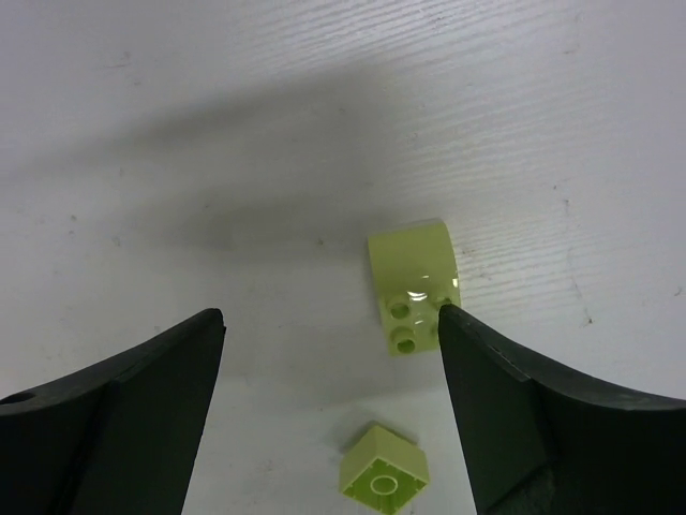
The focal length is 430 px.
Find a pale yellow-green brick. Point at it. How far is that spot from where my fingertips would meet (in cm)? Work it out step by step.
Where the fingertips would meet: at (330, 315), depth ≈ 14.9 cm
Pale yellow-green brick: at (414, 288), depth ≈ 16.4 cm
Ahead = object depth - fingertip depth = 16.4 - 14.9 = 1.5 cm
Right of the fingertips ≈ 3.2 cm
Down from the fingertips ≈ -0.9 cm
Total distance = √(ahead² + right² + down²) = √(1.5² + 3.2² + (-0.9)²) = 3.6 cm
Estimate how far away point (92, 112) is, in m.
0.15
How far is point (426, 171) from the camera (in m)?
0.16
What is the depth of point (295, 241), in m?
0.17
